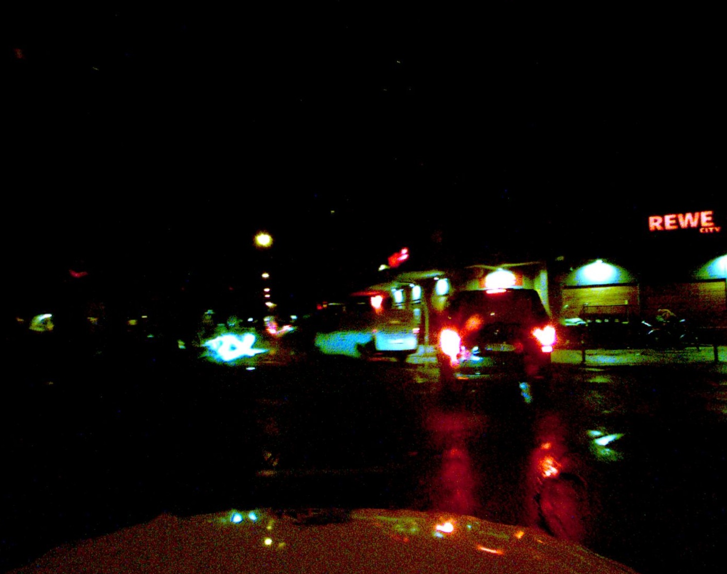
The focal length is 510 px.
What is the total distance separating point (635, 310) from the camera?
20650mm

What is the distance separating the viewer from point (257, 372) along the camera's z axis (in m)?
13.2

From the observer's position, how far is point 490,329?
9.20 m

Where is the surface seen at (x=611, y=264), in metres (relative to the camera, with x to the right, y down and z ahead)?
(9.33, -0.79, 20.90)

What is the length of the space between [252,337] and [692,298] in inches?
1039

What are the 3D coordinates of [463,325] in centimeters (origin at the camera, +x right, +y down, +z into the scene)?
(173, 68, 929)

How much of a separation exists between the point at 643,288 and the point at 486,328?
14132 millimetres

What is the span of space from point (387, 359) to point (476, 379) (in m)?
8.37

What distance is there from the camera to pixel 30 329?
2708cm

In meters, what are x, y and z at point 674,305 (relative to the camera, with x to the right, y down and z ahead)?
(10.63, 0.66, 19.16)

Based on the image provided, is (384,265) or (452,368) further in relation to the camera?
(384,265)

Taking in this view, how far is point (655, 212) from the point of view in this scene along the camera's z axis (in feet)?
68.4

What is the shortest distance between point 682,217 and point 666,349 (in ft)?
14.5

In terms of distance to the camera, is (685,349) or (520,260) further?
(520,260)

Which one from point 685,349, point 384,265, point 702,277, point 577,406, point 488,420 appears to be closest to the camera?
point 577,406

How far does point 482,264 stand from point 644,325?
6248mm

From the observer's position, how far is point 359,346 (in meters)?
17.6

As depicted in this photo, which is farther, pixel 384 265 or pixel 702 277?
pixel 384 265

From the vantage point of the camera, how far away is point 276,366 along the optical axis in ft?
48.5

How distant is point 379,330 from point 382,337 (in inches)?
10.2

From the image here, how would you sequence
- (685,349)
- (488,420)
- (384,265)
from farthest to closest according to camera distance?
(384,265) > (685,349) > (488,420)

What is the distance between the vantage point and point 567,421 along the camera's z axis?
24.3 feet

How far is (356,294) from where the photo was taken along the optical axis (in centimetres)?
4047
